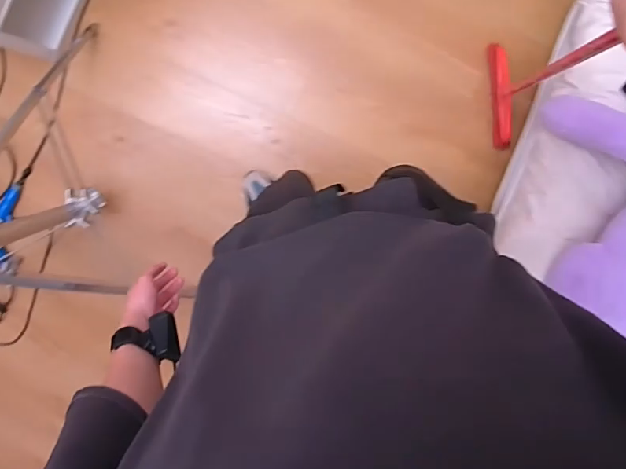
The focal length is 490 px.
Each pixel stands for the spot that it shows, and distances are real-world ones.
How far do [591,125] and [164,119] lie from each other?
1.199m

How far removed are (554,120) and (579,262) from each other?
35.5 cm

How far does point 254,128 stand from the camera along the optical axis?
1.431 meters

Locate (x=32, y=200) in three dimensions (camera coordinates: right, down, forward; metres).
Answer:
(-0.903, -0.089, 1.383)

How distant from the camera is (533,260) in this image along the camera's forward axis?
117.2cm

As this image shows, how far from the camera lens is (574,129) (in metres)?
1.057

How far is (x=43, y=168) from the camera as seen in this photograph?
1.335 meters

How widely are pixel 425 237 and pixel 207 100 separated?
1148 mm

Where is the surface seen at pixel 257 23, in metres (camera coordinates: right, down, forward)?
(-0.170, -0.661, 1.416)

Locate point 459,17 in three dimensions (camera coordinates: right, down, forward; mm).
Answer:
(500, -701, 1439)

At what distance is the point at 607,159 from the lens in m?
1.090

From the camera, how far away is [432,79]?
1459 mm

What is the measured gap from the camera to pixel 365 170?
1.445 m

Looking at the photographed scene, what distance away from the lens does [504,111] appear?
1.319 metres

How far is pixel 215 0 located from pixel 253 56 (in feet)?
0.750

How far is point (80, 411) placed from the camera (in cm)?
36.8
